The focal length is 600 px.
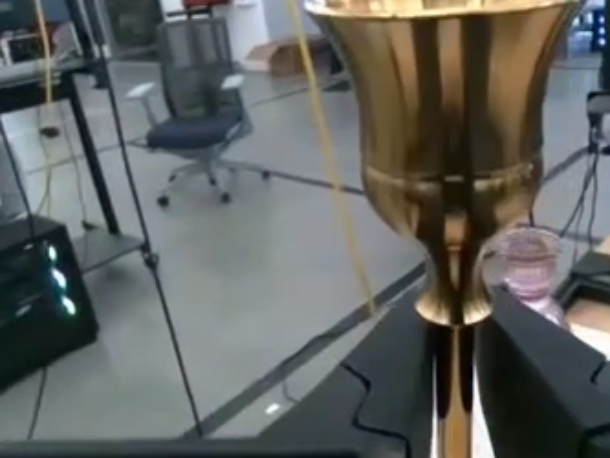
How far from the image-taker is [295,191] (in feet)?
11.643

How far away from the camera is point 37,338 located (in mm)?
2297

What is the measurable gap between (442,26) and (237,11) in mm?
6851

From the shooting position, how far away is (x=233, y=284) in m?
2.635

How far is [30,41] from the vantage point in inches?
101.35

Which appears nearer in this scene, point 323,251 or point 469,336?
point 469,336

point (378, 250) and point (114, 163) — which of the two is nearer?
point (378, 250)

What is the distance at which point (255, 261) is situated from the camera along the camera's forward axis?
2824 millimetres

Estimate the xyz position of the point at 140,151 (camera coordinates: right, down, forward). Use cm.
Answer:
(-118.0, -57.4, 452.8)

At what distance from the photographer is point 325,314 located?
7.579 ft

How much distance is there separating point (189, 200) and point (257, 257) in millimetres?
1012

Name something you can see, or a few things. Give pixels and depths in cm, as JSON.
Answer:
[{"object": "thin stem", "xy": [447, 391], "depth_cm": 9.5}]

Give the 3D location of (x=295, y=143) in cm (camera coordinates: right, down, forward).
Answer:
(-5.3, -63.7, 446.4)

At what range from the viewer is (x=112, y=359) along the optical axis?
2.285 meters

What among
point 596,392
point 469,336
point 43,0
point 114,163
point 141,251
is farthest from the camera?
point 114,163

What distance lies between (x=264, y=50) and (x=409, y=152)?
680.5 centimetres

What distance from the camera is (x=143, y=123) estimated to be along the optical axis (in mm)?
4357
